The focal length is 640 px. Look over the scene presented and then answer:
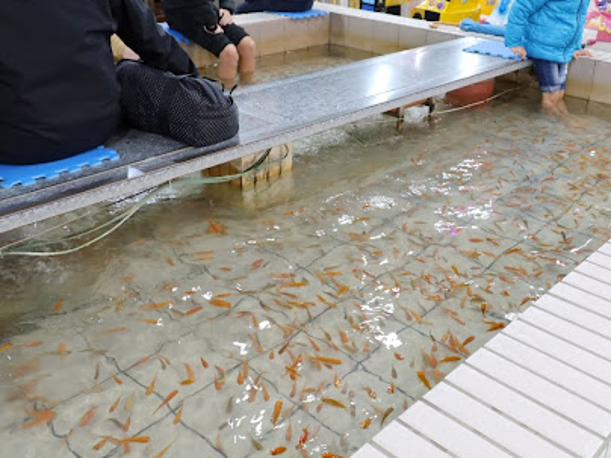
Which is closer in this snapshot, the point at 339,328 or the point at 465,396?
the point at 465,396

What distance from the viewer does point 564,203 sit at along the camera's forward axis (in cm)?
403

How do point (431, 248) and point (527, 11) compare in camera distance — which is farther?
point (527, 11)

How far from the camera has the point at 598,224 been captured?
3778mm

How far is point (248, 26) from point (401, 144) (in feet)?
8.91

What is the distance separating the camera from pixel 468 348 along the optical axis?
2.79m

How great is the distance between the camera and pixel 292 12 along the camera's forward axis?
730 cm

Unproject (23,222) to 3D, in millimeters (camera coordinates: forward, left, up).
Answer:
(2728, 1163, 29)

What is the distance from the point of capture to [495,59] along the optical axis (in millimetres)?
5559

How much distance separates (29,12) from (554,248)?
9.34 feet

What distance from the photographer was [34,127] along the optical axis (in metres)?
2.82

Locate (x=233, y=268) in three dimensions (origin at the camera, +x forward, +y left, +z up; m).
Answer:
(3.31, 0.36, -0.20)

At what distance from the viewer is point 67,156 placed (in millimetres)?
3068

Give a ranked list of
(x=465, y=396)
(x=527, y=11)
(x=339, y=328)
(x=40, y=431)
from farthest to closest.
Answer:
(x=527, y=11)
(x=339, y=328)
(x=40, y=431)
(x=465, y=396)

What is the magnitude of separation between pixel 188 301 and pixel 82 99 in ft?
3.42

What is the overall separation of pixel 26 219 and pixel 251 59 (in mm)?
4018

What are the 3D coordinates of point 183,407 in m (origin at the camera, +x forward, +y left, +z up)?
(2.47, 0.45, -0.67)

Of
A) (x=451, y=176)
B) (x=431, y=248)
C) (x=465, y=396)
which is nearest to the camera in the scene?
(x=465, y=396)

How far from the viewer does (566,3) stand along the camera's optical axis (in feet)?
17.0

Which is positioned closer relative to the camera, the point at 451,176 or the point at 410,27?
the point at 451,176

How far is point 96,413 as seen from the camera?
2429 millimetres

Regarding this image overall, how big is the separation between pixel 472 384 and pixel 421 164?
309 centimetres

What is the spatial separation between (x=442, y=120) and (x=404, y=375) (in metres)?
3.37
